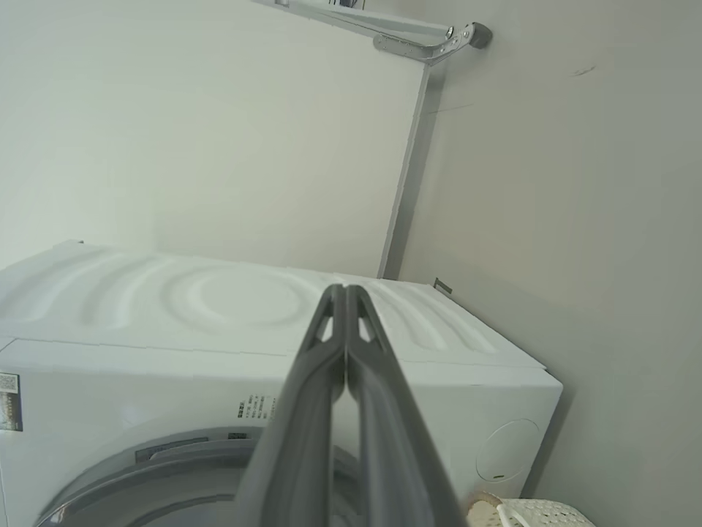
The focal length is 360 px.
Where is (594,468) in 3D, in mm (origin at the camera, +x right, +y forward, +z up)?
(297, 442, -250)

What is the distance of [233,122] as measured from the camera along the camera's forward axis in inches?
31.92

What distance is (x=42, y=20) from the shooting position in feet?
2.179

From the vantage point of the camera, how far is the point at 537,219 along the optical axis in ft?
1.912

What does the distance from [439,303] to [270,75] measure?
635 millimetres

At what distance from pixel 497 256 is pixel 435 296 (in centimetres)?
15.0

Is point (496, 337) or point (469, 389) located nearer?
point (469, 389)

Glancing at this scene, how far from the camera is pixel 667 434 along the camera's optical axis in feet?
1.221

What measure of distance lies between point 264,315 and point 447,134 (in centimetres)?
65.5

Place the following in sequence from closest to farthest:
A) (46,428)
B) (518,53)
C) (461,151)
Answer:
1. (46,428)
2. (518,53)
3. (461,151)

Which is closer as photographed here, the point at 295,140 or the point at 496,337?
the point at 496,337

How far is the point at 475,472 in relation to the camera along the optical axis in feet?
1.529

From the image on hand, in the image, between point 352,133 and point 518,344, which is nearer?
point 518,344

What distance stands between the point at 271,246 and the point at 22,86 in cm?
62.8

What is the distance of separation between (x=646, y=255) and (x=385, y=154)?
62.2 cm

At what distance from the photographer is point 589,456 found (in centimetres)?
44.9

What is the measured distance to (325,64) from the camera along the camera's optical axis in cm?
83.4

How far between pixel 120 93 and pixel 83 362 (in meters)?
0.670

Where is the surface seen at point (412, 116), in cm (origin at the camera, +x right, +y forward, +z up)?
(15.6, 91.4, 37.7)

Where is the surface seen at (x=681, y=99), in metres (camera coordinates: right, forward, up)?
(0.368, 0.395, 0.182)

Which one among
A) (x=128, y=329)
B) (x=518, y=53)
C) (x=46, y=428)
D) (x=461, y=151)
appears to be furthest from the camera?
(x=461, y=151)

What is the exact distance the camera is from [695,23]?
38.5cm

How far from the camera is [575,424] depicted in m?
0.475
